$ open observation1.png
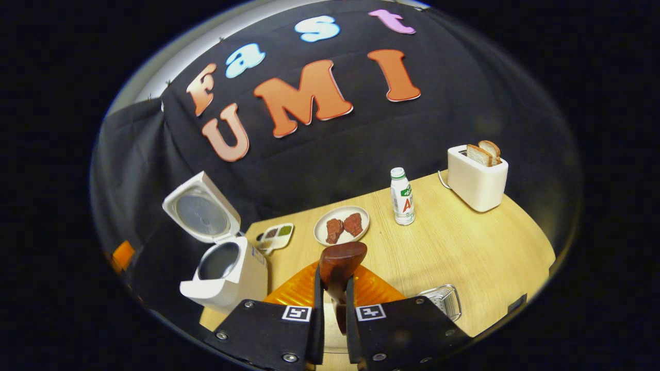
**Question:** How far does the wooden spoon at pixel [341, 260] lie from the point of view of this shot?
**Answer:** 9.3 centimetres.

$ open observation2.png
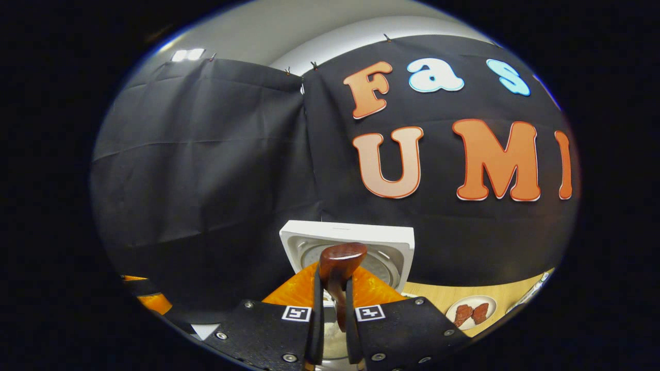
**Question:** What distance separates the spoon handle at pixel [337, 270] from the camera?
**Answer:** 9.5 centimetres.

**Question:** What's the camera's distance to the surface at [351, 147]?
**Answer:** 78.8 centimetres.

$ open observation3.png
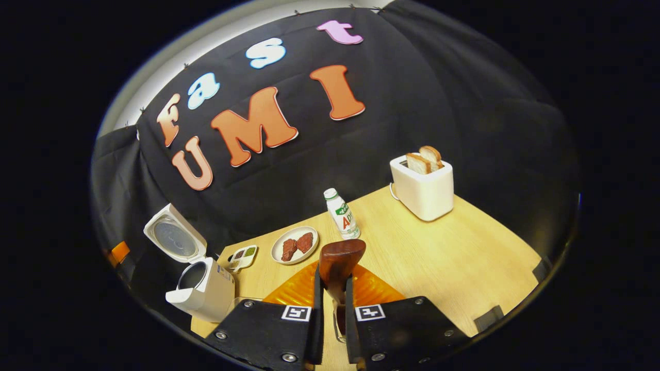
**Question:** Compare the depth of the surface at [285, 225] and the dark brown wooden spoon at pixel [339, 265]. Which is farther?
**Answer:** The surface at [285, 225].

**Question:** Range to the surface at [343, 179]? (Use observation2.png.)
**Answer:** 86.5 centimetres.

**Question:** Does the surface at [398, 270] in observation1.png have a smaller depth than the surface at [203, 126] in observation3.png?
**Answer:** Yes.

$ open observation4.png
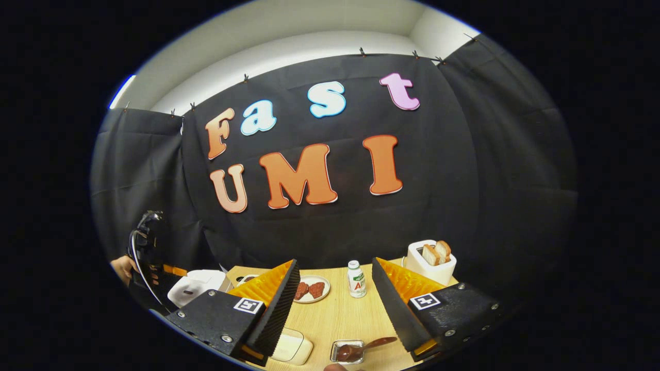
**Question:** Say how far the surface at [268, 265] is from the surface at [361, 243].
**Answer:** 63.9 centimetres.

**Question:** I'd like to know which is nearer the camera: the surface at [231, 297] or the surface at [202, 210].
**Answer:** The surface at [231, 297].

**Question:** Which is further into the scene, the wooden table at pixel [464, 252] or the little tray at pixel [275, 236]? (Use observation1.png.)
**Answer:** The little tray.

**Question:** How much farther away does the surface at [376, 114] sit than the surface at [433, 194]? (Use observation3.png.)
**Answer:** 30.3 centimetres.

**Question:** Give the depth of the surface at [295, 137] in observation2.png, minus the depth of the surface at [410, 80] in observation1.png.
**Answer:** 38.1 centimetres.

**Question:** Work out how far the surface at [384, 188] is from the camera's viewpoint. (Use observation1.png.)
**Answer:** 81.2 centimetres.

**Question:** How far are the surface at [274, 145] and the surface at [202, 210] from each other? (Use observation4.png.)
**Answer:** 80.7 centimetres.

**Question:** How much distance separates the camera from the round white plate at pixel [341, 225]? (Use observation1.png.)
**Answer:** 57.7 centimetres.

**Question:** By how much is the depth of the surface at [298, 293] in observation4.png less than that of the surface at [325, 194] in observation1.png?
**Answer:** 29.8 centimetres.

